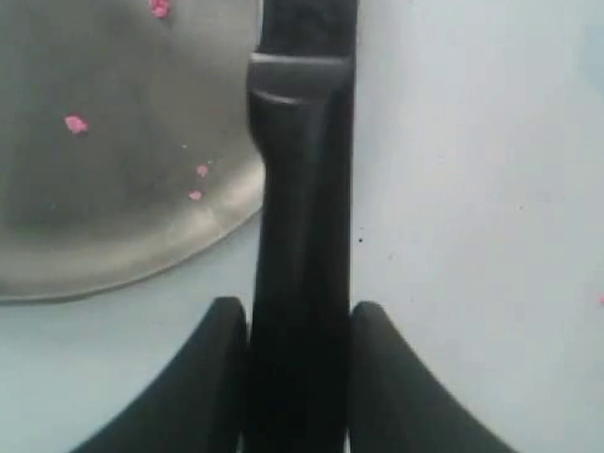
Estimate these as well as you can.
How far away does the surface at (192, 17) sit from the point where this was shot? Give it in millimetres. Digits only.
270
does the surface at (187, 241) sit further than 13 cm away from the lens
Yes
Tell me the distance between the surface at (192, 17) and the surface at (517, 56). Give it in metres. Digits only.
0.181
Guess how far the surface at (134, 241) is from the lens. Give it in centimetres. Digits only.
25.4
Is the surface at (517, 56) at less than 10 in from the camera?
No
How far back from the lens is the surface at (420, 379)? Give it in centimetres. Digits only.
9.0
